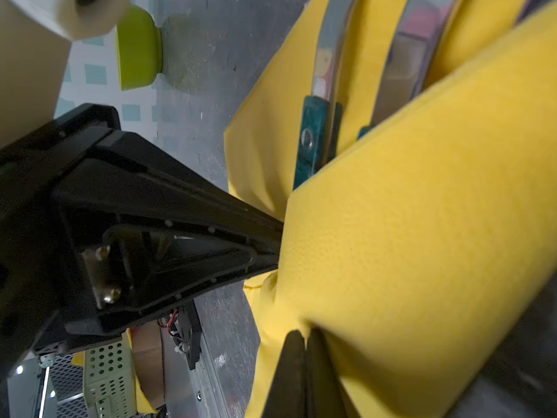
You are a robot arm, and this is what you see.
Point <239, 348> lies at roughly 8.6 inches from the camera.
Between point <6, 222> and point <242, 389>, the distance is 7.3 inches.
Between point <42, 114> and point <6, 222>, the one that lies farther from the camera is point <42, 114>.
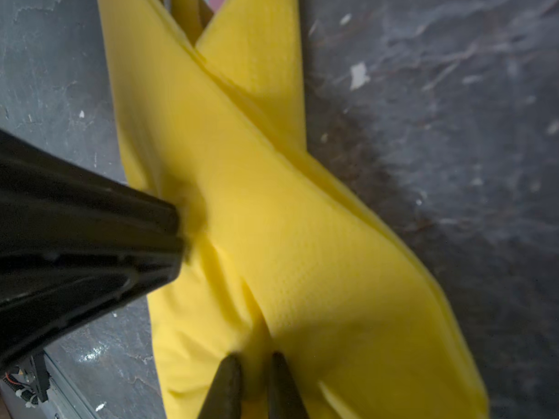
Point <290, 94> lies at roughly 2.8 inches from the camera.
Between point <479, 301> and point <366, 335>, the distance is 0.9 inches.
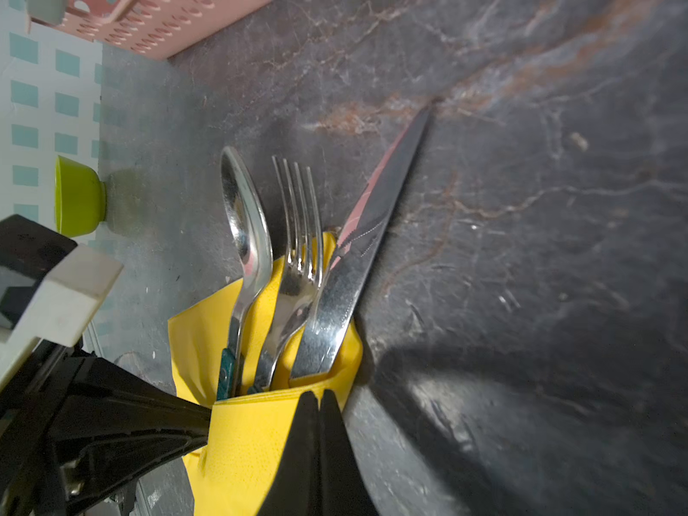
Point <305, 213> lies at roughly 4.8 inches from the camera.
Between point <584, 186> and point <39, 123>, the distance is 26.8 inches.
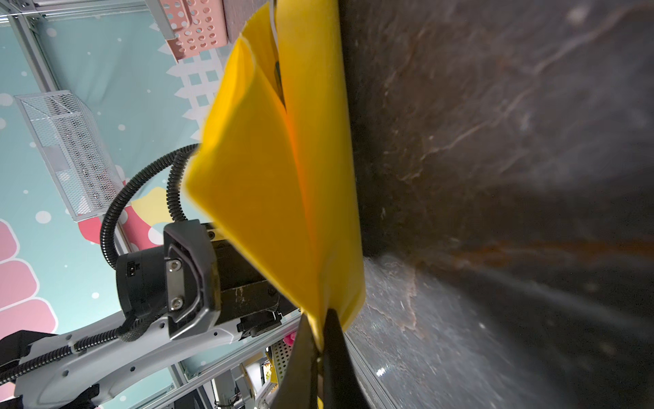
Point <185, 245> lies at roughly 4.9 inches from the camera.
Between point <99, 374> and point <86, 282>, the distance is 21.9 inches.
